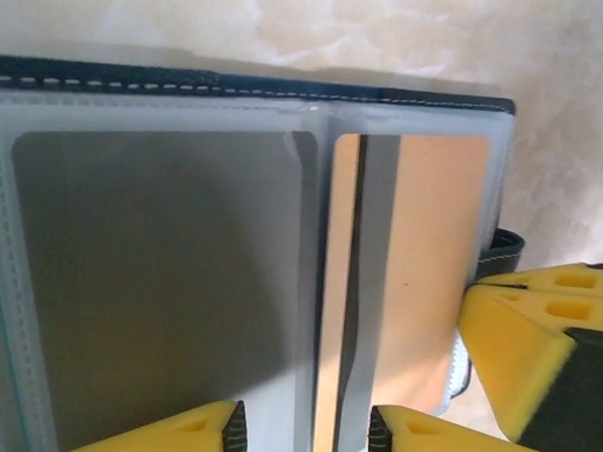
Q: Looking from the camera, should the label 'the orange card seen at (x=435, y=266) is on the right of the grey card seen at (x=162, y=289)' be rejected?
[A] no
[B] yes
A: A
Q: If I push the orange card seen at (x=435, y=266) from its left side, will it move toward the centre or away from the centre of the photo?
[A] away from the centre
[B] toward the centre
A: A
Q: Raising the minimum range of a depth filter until one of the orange card seen at (x=435, y=266) or the grey card seen at (x=162, y=289) is dropped, which goes first?
[A] the grey card
[B] the orange card
A: A
Q: First claim: the orange card seen at (x=435, y=266) is not nearer the camera than the grey card seen at (x=162, y=289). Second claim: the grey card seen at (x=162, y=289) is not nearer the camera than the orange card seen at (x=435, y=266). Which is accurate, the first claim or the second claim?
[A] the first claim
[B] the second claim
A: A
